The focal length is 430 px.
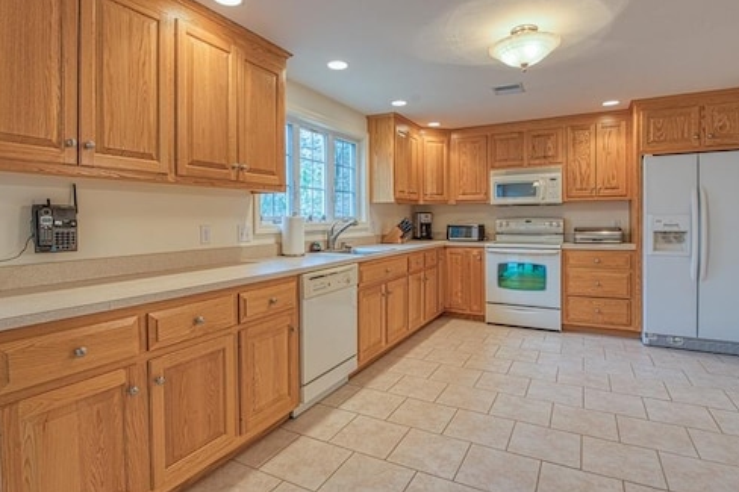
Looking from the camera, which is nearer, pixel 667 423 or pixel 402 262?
pixel 667 423

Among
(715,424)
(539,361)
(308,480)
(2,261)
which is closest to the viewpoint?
(2,261)

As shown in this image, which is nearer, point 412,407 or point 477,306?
point 412,407

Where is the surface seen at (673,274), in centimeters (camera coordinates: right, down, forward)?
(272, 25, 391)

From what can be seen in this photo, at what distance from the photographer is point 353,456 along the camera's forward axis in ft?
7.27

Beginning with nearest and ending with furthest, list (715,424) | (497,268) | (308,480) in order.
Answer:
1. (308,480)
2. (715,424)
3. (497,268)

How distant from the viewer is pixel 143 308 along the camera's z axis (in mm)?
1635

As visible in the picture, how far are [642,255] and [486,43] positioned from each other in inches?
104

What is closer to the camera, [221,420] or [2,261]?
[2,261]

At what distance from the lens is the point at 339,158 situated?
168 inches

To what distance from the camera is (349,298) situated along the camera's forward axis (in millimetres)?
3032

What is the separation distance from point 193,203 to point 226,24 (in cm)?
103

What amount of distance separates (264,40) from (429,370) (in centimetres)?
264

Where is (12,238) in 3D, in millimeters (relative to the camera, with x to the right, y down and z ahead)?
(-1453, -34, 1712)

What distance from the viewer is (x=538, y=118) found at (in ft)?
15.6

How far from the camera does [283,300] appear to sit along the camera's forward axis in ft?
7.87

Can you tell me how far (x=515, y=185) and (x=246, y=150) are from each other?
3.42 m

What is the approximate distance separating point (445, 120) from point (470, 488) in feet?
12.5

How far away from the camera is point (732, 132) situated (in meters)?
3.71

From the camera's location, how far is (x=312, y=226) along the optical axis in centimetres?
371

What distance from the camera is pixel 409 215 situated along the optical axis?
18.4 feet

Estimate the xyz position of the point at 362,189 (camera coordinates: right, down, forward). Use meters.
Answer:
(-0.08, -0.61, 4.53)

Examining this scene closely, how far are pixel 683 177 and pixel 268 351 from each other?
12.5ft
